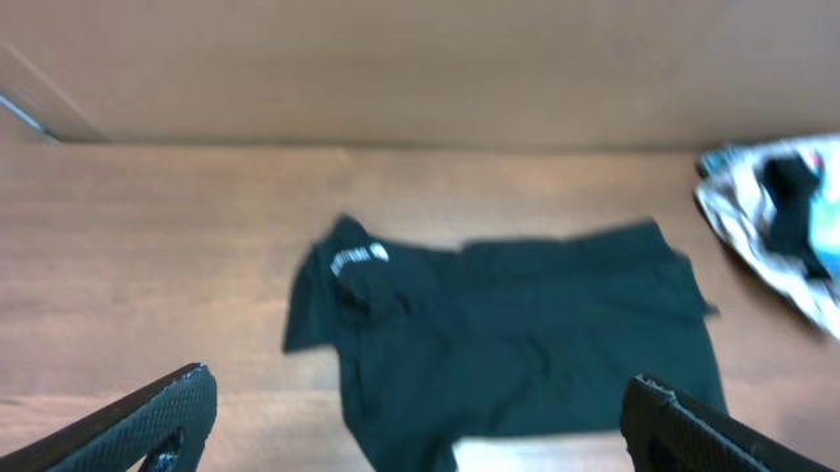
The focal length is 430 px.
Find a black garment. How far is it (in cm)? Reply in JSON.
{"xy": [494, 336], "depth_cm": 56.5}
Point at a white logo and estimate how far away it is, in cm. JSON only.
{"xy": [357, 255], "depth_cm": 52.5}
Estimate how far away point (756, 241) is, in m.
0.605
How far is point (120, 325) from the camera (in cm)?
54.5
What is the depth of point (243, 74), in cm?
53.6
